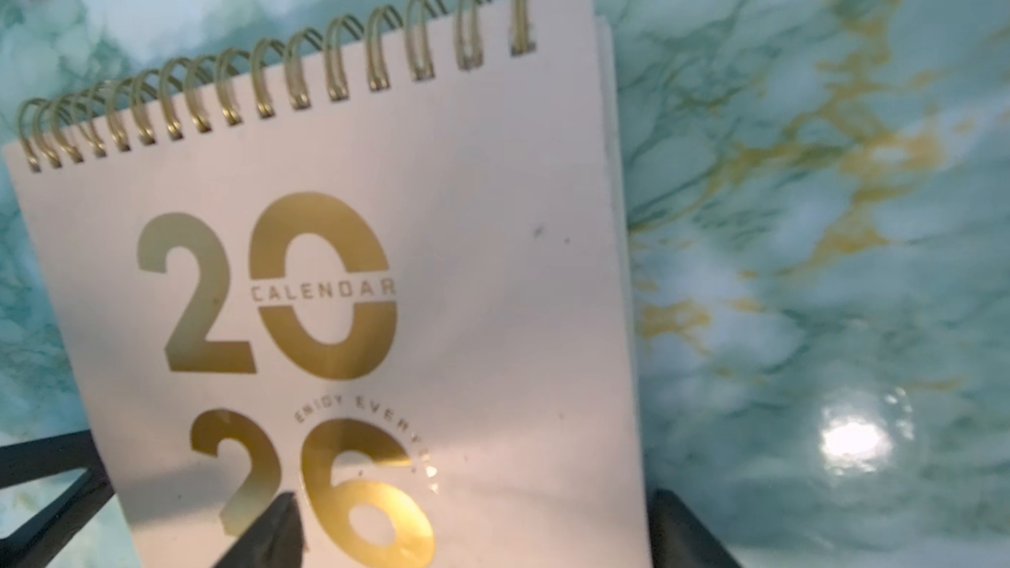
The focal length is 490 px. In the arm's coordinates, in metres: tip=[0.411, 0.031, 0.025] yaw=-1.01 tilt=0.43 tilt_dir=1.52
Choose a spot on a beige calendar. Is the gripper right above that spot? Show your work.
Beige calendar: at (324, 219)
Where the gripper would land: (472, 500)
Gap right in the picture ~ -0.032 m
Gap up in the picture ~ 0.052 m
Picture right, in the arm's axes = (cos(yaw), sin(yaw)) = (cos(-1.01), sin(-1.01)) = (0.532, -0.847)
Picture up, in the arm's axes = (-sin(yaw), cos(yaw)) = (0.847, 0.532)
Move = gap right * picture right + gap up * picture up = -0.032 * (0.532, -0.847) + 0.052 * (0.847, 0.532) = (0.027, 0.055) m
Target = tip + move = (0.411, 0.031) + (0.027, 0.055) = (0.438, 0.086) m
Length of the move = sqrt(0.027**2 + 0.055**2) = 0.061 m
Lined up (within 0.02 m)? 0.061 >= 0.02, so no
